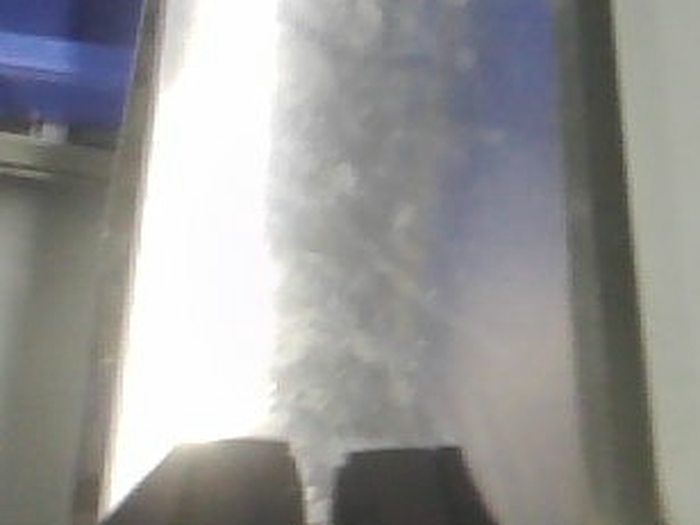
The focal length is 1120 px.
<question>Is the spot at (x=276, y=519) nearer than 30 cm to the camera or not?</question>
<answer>Yes.</answer>
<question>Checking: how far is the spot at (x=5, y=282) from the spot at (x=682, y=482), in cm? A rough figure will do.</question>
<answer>82 cm.</answer>
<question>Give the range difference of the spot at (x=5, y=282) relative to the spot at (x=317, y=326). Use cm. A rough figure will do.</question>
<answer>71 cm.</answer>
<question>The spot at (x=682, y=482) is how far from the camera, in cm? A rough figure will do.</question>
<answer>30 cm.</answer>
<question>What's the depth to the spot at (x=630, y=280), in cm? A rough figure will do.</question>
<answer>33 cm.</answer>
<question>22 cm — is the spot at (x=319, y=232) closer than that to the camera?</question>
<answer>No.</answer>
